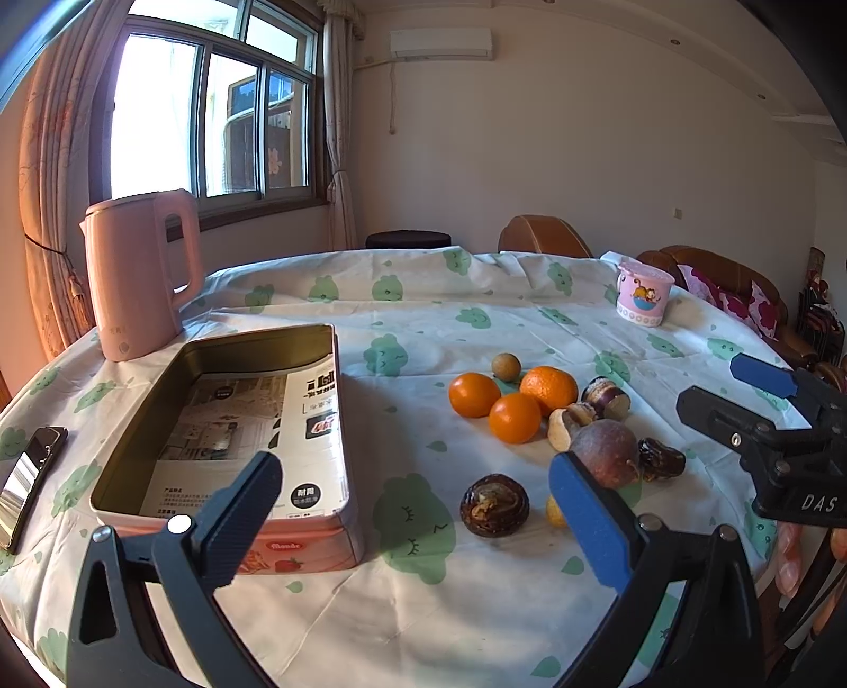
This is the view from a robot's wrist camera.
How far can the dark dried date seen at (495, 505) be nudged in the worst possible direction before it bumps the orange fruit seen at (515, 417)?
45 mm
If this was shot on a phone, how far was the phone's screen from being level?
63 degrees
